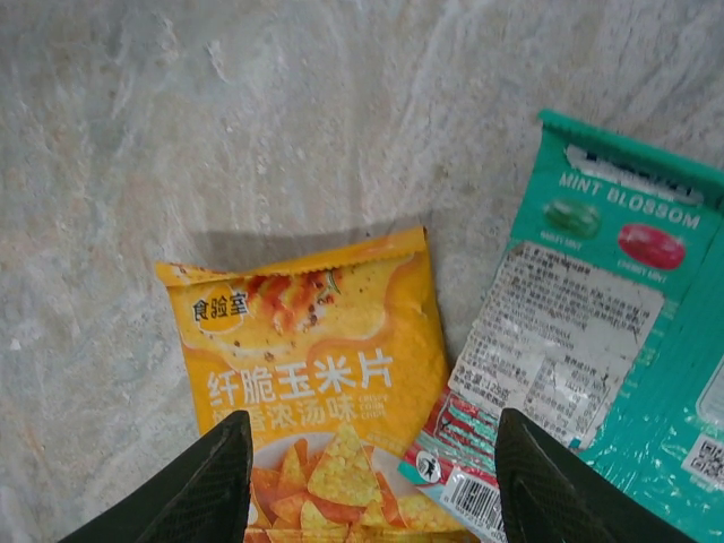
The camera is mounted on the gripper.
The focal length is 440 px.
From the camera, how far is the surface at (518, 449)? From where the picture was taken, the surface at (518, 449) is about 8.1 cm away.
Could you check which is nearer to the camera, the surface at (620, 484) or the yellow-orange packet at (322, 373)? The surface at (620, 484) and the yellow-orange packet at (322, 373) differ in depth, and the closer of them is the surface at (620, 484).
Along the viewing direction, how far away is the surface at (662, 324)? The surface at (662, 324) sits 12.7 cm from the camera.
